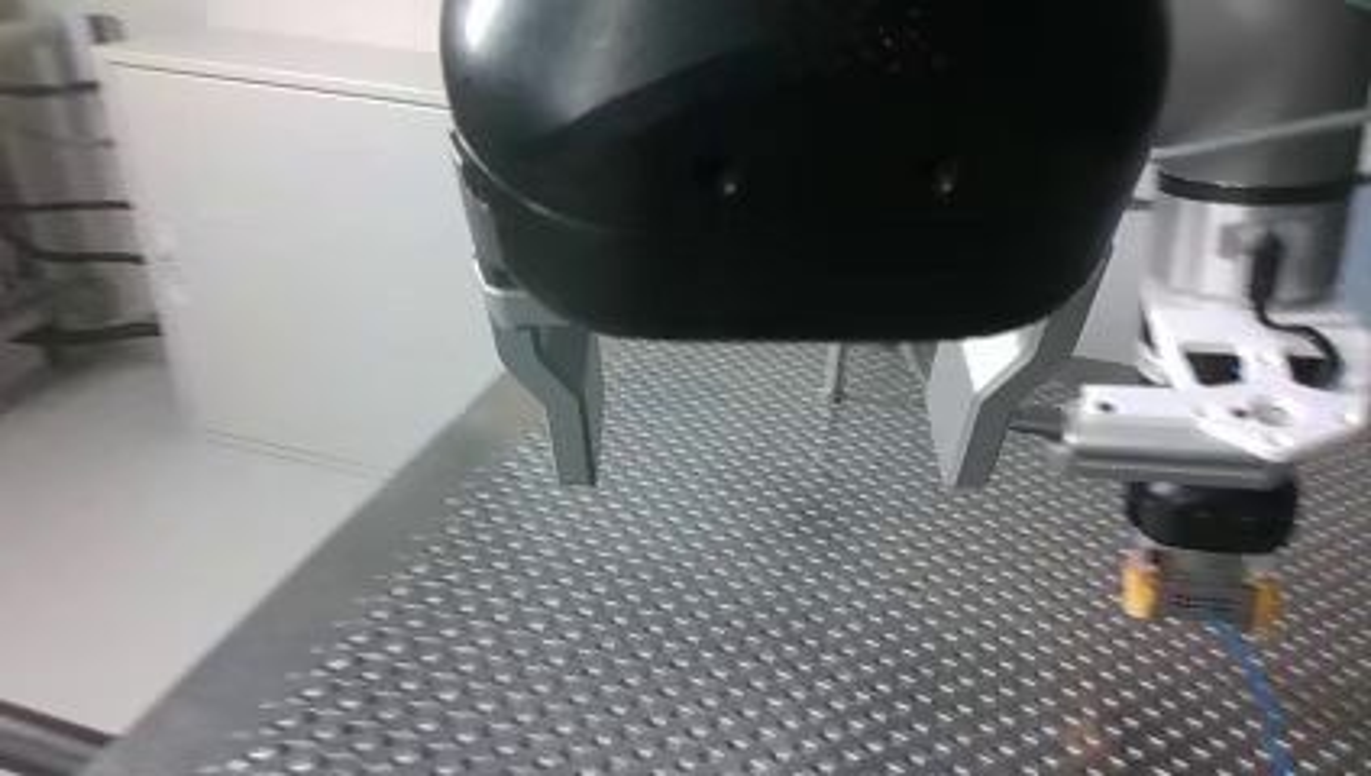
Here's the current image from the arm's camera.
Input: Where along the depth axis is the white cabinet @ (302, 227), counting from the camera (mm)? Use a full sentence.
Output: The distance from the camera to the white cabinet @ (302, 227) comes out to 1608 millimetres.
